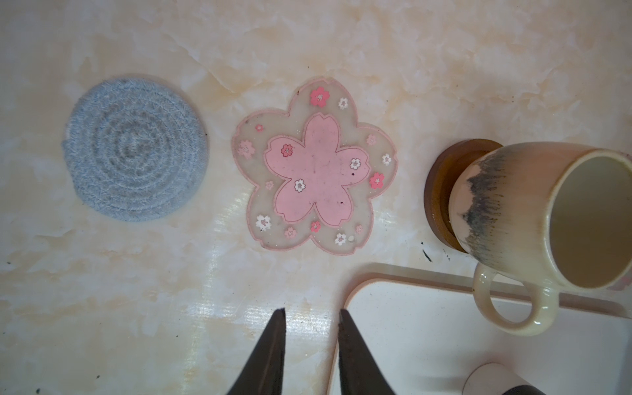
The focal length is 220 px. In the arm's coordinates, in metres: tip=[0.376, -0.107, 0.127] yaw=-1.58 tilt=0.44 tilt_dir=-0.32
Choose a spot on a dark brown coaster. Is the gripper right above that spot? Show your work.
Dark brown coaster: at (441, 191)
Going straight down, the gripper lands at: (291, 246)
Error right in the image: about 0.146 m
Error up in the image: about 0.048 m
Image right, in the arm's axes = (cos(yaw), sin(yaw)) = (cos(-1.58), sin(-1.58)) = (-0.009, -1.000)
Image up, in the arm's axes = (-sin(yaw), cos(yaw)) = (1.000, -0.009)
Move = error right * image right + error up * image up = 0.146 * (-0.009, -1.000) + 0.048 * (1.000, -0.009) = (0.047, -0.146) m
Goal = tip + move = (0.376, -0.107) + (0.047, -0.146) = (0.423, -0.253) m
Length of the move = sqrt(0.047^2 + (-0.146)^2) = 0.153 m
Lined up (within 0.02 m)? 0.153 >= 0.02, so no
